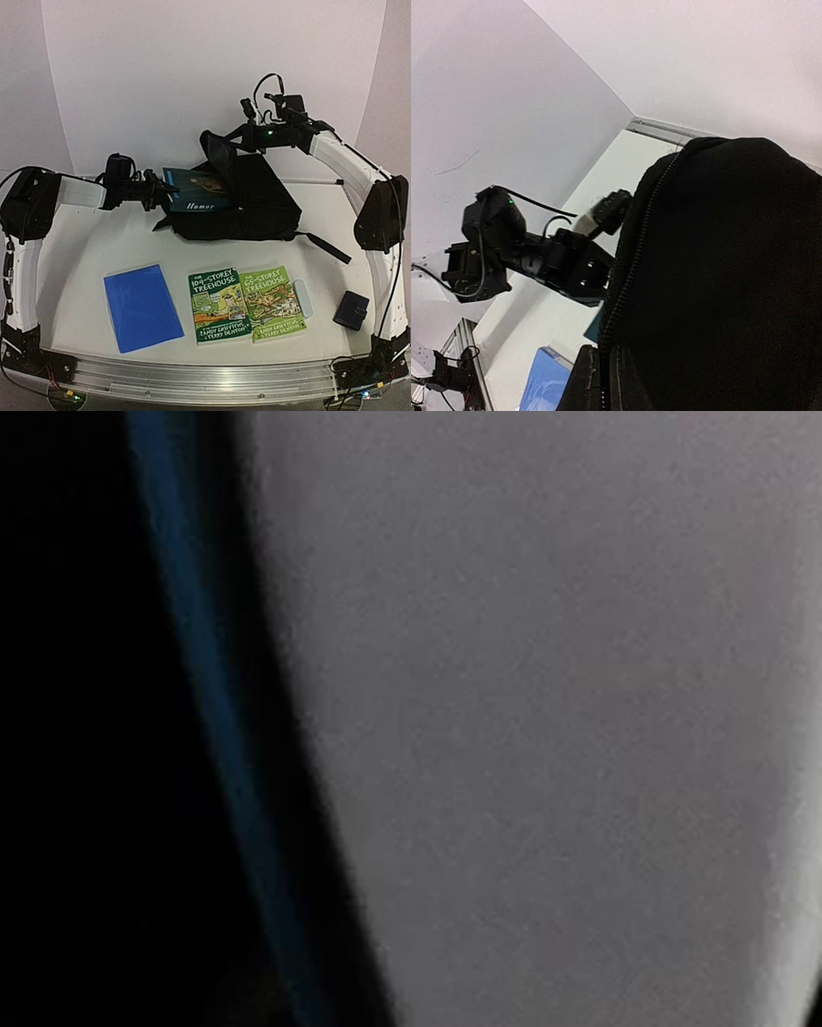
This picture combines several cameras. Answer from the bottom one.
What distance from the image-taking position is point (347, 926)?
59mm

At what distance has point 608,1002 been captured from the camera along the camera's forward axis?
0.185 ft

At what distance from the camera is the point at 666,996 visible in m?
0.06

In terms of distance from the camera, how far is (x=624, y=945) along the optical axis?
5.6 cm

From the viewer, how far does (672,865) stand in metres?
0.06
